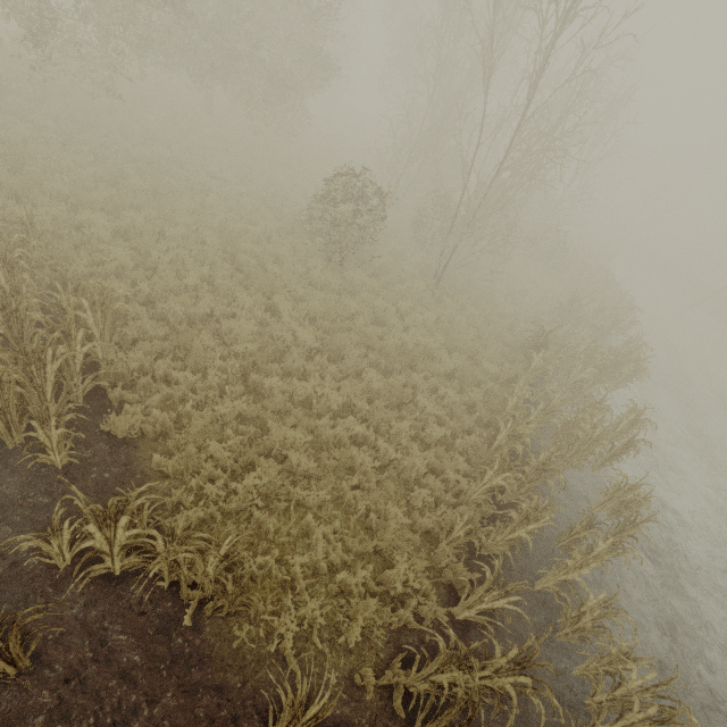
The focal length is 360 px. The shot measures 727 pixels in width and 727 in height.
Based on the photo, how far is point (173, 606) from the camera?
4.59m

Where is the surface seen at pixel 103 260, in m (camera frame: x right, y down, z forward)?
(-5.98, -2.37, 8.38)

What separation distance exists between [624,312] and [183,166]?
2238cm

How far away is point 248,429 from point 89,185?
9405 mm

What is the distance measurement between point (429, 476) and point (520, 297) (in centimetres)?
1302

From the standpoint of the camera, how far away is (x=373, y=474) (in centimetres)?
677

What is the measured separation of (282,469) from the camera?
6.43 meters

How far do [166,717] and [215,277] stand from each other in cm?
844

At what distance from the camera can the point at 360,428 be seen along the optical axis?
7.45 metres

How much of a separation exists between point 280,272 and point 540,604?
9.95m

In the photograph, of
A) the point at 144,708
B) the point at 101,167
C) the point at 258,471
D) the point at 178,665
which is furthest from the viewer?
the point at 101,167

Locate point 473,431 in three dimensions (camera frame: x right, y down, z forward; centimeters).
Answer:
(278, 171, 920)

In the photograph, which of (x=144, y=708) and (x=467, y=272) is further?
(x=467, y=272)

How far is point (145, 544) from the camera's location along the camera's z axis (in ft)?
13.1

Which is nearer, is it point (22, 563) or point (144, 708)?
point (144, 708)

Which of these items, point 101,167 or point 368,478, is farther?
point 101,167

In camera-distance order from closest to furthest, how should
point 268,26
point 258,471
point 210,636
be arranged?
1. point 210,636
2. point 258,471
3. point 268,26

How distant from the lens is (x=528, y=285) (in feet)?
63.5

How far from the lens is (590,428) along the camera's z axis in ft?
28.3

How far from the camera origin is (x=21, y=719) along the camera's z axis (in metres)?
3.56

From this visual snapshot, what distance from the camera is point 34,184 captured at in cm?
956
